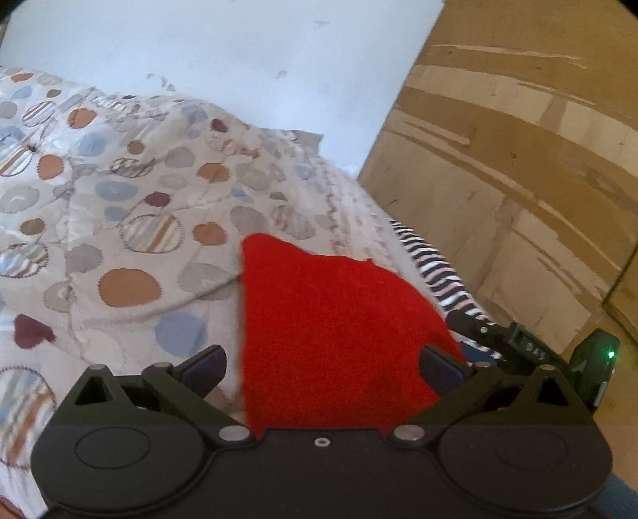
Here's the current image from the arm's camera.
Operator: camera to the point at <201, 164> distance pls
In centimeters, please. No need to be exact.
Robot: 48 cm from the camera.
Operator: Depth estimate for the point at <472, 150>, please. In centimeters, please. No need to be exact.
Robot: 95 cm or so.
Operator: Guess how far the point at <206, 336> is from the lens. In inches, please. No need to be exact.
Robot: It's about 10 in away.
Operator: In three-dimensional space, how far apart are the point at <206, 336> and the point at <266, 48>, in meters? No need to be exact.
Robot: Approximately 1.39 m.
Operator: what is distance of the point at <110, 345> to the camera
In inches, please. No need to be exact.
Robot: It's 8 in away.
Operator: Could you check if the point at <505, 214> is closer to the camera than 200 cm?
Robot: Yes.
